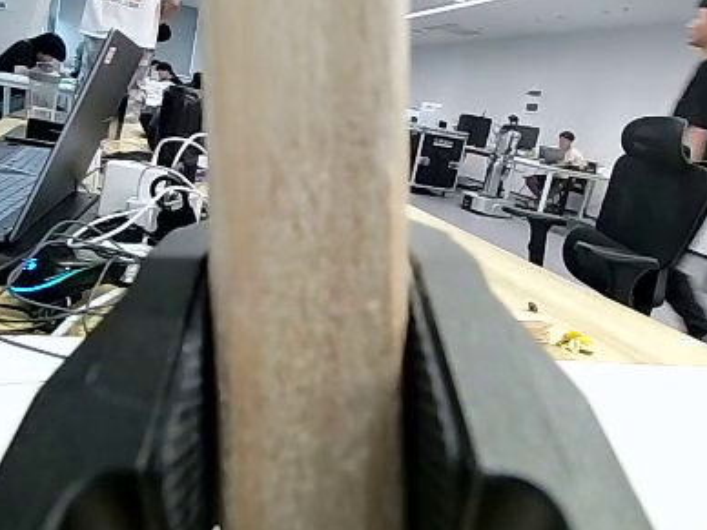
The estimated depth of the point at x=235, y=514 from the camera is 69 millimeters.
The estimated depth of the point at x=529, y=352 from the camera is 65 millimeters.
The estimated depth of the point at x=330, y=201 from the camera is 61 millimeters.
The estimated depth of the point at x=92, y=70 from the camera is 544 millimeters.
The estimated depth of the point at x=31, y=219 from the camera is 510 millimeters.
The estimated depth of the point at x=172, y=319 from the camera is 65 millimeters.
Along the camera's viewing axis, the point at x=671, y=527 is 365 millimeters out.
